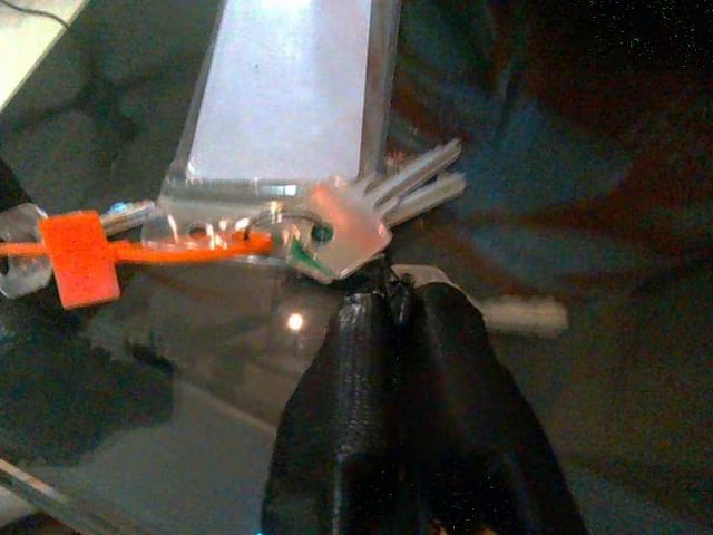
1. how far away is the orange plastic tag from the camera in this shot
[mm] Digits only.
116
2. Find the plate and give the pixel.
plate not found
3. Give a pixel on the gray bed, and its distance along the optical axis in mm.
not in view
